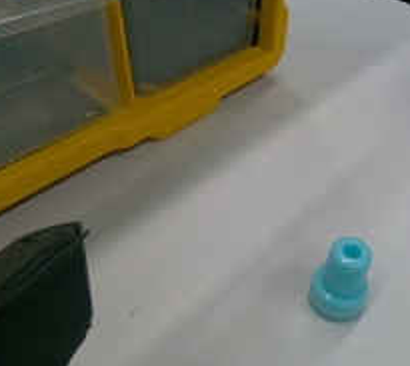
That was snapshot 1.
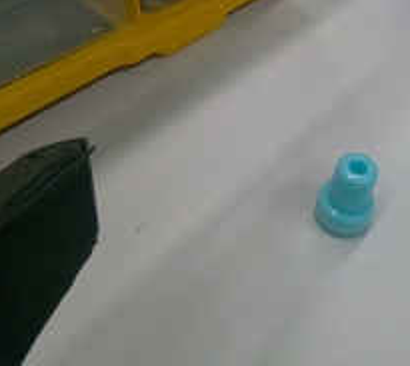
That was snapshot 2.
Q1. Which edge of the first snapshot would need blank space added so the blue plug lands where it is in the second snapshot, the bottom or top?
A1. bottom

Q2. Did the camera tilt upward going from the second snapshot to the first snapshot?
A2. yes

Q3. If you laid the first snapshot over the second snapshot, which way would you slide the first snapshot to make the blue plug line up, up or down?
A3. up

